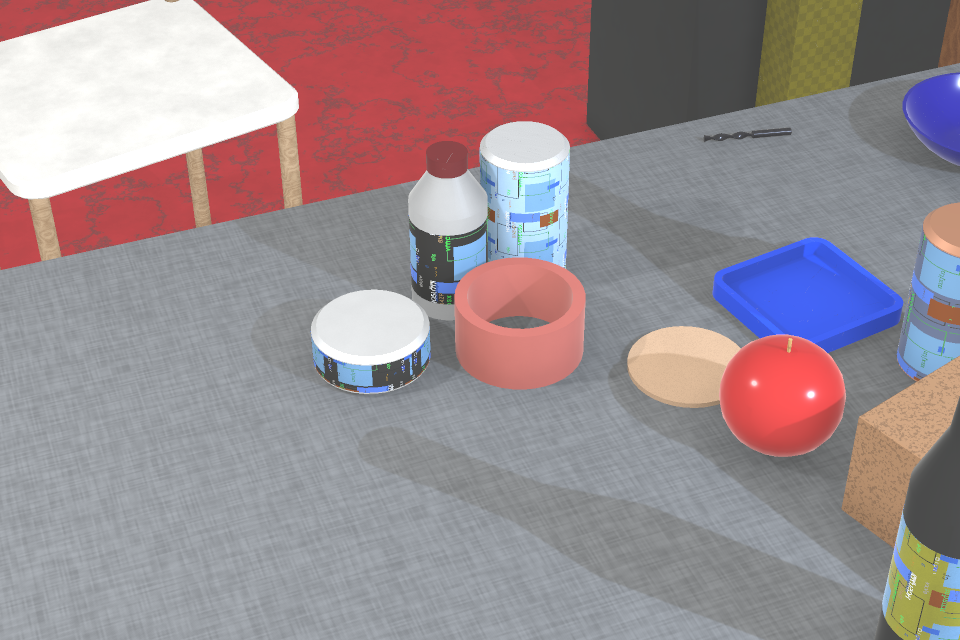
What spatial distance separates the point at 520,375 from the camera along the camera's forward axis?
1116 mm

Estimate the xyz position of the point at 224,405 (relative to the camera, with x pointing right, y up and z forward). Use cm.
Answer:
(-18.0, -6.0, 111.2)

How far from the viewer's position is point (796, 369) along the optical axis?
1024 millimetres

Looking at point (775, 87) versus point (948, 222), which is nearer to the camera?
point (948, 222)

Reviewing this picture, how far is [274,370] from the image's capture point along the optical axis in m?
1.142

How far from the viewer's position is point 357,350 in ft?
3.623

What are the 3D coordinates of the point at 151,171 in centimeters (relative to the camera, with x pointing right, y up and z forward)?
(-62.2, 28.1, 299.6)

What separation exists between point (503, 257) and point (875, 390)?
287mm

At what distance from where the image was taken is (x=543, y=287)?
3.833 ft

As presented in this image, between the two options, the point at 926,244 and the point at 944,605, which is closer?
the point at 944,605

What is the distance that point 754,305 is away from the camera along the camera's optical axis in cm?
119.5

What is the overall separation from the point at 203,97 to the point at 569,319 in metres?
1.321

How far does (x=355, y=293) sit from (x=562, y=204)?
0.545 ft

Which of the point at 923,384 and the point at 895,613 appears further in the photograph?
the point at 923,384

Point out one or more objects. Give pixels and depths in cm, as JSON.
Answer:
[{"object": "can", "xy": [371, 341], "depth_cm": 111.2}]

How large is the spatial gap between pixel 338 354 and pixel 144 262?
0.230 m

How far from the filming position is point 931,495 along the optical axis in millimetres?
831

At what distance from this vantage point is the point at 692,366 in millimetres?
1137
